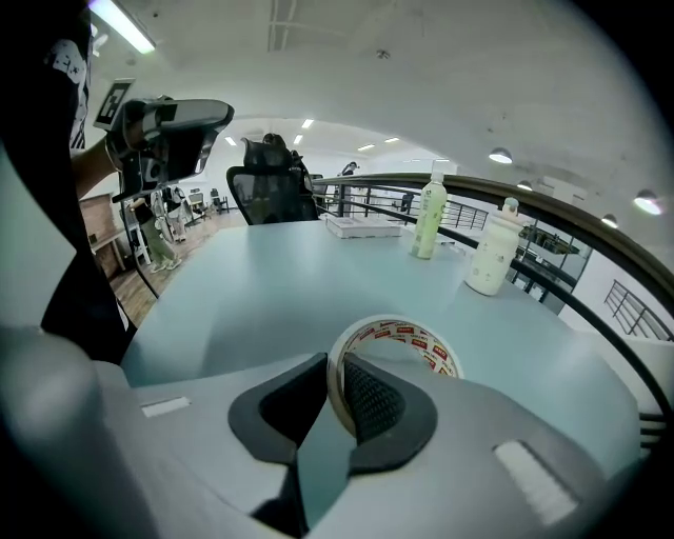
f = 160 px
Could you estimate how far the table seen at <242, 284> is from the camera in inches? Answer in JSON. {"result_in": 10.6}
